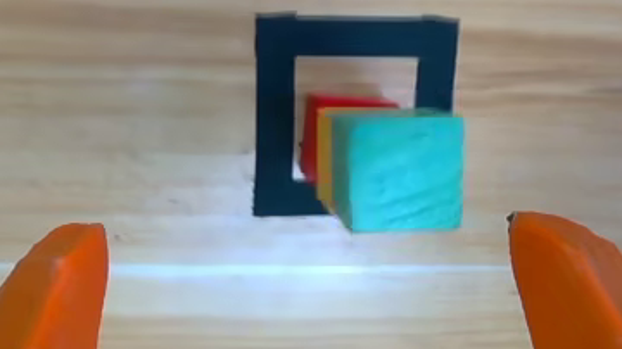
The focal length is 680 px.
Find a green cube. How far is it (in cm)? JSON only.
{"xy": [394, 158], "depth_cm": 23.3}
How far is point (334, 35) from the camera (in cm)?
34.1
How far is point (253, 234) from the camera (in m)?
0.362
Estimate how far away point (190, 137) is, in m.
0.349
